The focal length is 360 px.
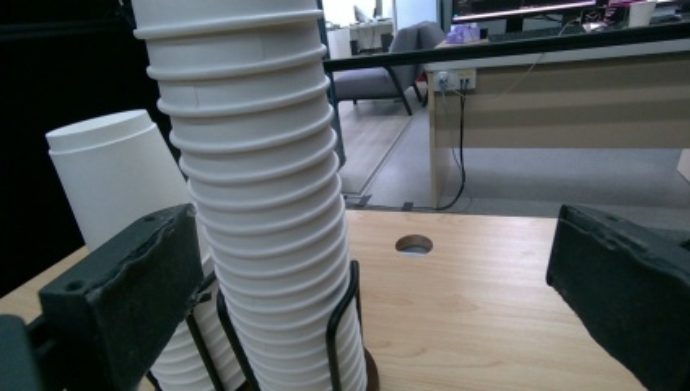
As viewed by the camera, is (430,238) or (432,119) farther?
(432,119)

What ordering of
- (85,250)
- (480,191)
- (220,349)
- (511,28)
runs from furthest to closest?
(480,191) > (511,28) > (85,250) > (220,349)

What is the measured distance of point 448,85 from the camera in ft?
4.81

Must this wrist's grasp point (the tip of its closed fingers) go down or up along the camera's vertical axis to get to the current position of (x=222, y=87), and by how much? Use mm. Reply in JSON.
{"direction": "up", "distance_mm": 52}

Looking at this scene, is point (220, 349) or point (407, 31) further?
point (407, 31)

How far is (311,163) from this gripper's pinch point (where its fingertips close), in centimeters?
7.0

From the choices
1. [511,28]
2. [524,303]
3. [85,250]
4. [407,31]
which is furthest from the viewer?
[407,31]

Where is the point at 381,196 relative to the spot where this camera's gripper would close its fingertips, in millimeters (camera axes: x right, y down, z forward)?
(201, 0, 1852)

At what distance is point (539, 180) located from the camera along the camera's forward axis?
74.87 inches

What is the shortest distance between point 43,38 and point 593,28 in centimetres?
184.6

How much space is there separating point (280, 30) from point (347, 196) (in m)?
1.87

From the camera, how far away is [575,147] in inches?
56.26

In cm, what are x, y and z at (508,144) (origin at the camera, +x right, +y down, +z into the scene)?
(70.3, -21.7, 150.3)

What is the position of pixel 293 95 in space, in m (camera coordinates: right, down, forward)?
(-0.022, -0.044, 0.157)

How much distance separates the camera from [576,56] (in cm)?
127.9

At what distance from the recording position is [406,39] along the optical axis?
3.16m

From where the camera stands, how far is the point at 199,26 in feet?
0.44

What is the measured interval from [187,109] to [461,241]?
39.7 cm

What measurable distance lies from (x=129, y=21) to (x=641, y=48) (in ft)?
5.91

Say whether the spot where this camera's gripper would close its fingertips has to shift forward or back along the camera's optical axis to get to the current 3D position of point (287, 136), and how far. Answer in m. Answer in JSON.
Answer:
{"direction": "forward", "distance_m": 0.049}

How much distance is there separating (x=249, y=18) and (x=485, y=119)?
1.51 m

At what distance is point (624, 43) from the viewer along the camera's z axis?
3.088 feet

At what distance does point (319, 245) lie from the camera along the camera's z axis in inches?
7.76

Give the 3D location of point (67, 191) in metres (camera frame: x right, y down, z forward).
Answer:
(-0.175, -0.002, 0.223)

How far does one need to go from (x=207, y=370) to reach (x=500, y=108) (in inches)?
58.34

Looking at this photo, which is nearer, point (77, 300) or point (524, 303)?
point (77, 300)

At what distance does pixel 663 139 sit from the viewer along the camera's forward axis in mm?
1322
